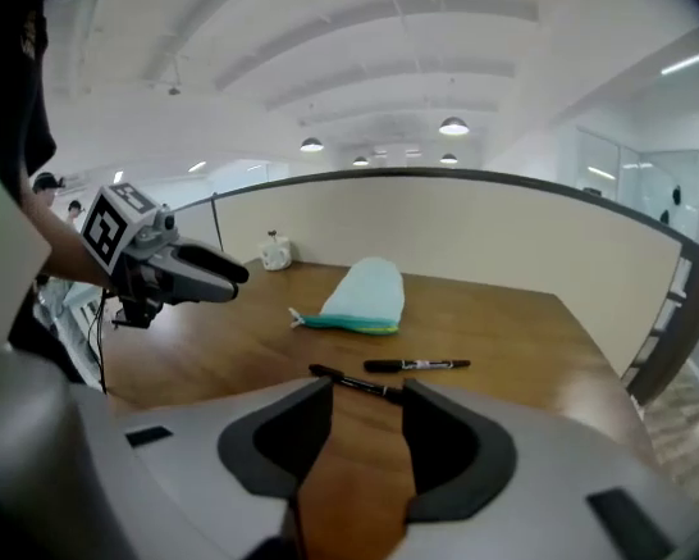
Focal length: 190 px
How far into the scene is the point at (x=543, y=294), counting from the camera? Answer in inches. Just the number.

13.9

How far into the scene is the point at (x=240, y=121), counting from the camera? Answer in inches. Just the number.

137.4

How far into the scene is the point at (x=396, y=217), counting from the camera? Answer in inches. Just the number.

18.6

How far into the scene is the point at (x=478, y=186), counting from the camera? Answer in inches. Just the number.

14.3

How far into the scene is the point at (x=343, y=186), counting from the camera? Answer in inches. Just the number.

19.8

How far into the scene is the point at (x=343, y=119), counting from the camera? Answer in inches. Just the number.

161.6

